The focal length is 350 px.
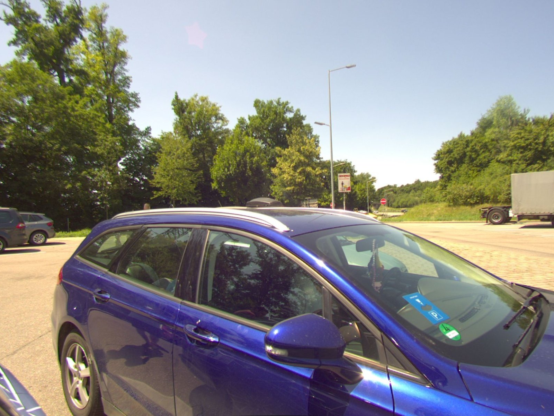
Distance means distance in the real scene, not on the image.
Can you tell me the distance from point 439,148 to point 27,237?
4912cm

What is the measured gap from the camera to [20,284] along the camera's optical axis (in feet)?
24.2

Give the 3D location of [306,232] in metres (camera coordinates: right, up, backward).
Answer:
(0.21, -0.17, -2.52)

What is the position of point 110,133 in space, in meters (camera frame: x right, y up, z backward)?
(-15.44, 6.69, -32.26)

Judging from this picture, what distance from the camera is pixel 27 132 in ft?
89.9

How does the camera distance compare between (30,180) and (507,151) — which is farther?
(507,151)

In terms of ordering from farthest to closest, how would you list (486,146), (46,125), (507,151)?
1. (486,146)
2. (507,151)
3. (46,125)

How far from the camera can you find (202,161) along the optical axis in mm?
50053

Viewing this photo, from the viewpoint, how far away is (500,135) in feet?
143

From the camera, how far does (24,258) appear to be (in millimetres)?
11668

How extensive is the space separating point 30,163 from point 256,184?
18.5 metres

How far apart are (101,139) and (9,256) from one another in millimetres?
14752

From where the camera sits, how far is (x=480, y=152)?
45.8 m

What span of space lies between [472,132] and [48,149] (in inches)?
1994

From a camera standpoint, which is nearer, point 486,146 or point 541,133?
point 541,133

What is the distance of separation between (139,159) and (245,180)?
12.9m

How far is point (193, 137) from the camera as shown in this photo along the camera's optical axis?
4600cm

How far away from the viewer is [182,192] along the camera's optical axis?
3267 cm

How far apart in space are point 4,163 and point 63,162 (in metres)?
3.63

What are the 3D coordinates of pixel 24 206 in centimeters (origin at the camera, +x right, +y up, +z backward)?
(-1878, 13, -2583)

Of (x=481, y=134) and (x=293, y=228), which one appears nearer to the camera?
(x=293, y=228)

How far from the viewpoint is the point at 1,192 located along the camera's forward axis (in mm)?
24415

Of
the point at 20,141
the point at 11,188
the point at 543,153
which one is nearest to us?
the point at 20,141
